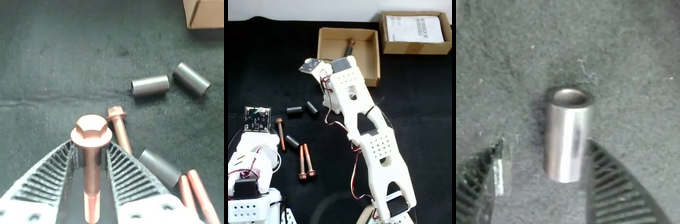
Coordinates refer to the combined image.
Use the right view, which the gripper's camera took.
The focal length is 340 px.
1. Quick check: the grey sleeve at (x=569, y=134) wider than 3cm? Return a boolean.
false
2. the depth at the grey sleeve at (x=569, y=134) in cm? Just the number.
13.3
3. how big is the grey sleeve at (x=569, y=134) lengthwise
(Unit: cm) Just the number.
4.0
